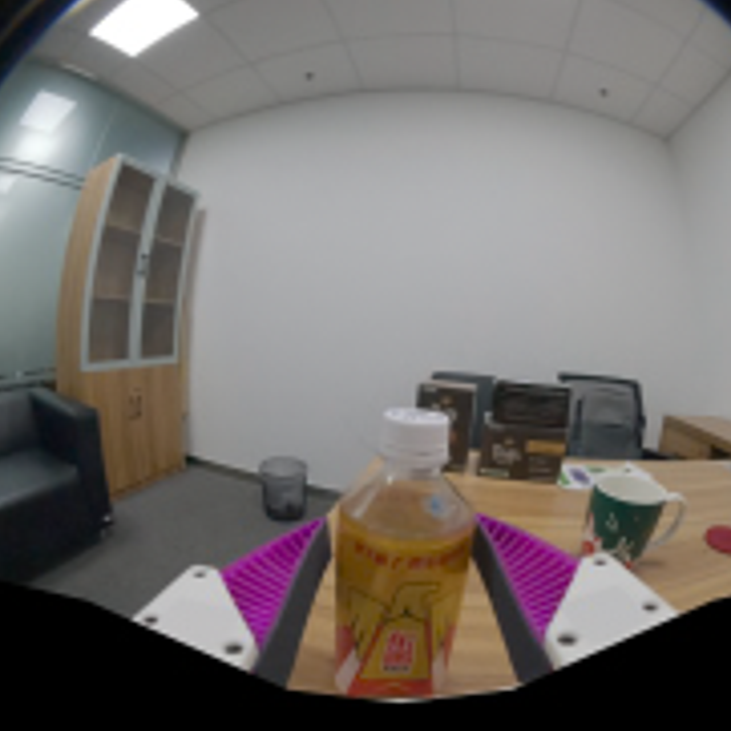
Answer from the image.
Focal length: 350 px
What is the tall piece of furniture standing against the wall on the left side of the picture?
It is a wooden cabinet with glass-panelled upper doors.
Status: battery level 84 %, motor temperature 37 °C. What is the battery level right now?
84 %
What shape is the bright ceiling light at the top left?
The ceiling light is rectangular.
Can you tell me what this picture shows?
A gripper with purple ribbed fingers is around a bottle of amber drink on a wooden table in an office, with a mug, dark boxes, chairs, a cabinet and a black sofa around it.
From where the camera stands, is the pale cap at pixel 413,446 or pixel 361,264 closer?
The pale cap at pixel 413,446
